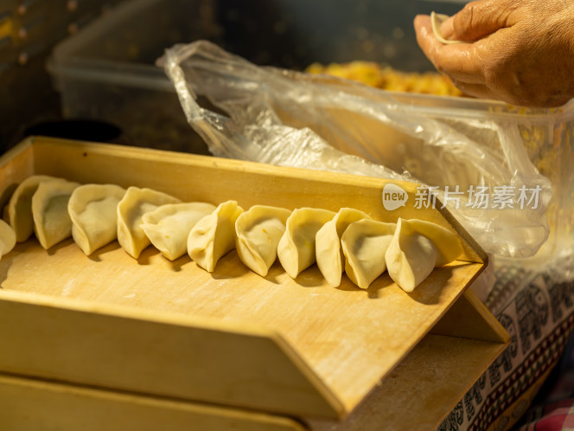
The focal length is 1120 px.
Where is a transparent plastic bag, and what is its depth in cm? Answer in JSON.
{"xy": [368, 138], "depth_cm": 110.6}
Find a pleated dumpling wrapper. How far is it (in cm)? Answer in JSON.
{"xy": [334, 244], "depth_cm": 95.9}
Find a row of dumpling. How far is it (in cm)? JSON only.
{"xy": [211, 231], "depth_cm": 97.8}
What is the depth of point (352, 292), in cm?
94.4
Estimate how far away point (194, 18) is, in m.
1.52
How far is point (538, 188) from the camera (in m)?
1.00
